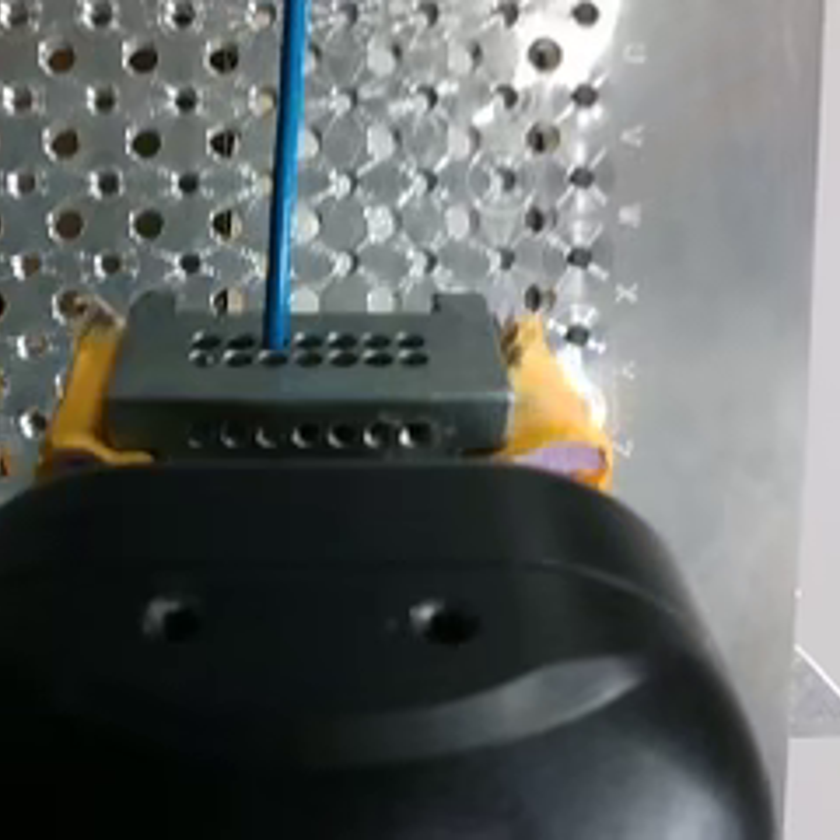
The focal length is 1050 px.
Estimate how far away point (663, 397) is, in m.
0.275
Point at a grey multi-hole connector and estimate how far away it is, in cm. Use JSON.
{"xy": [383, 386], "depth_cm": 11.0}
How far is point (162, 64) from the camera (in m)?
0.258
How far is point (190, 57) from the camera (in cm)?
25.8
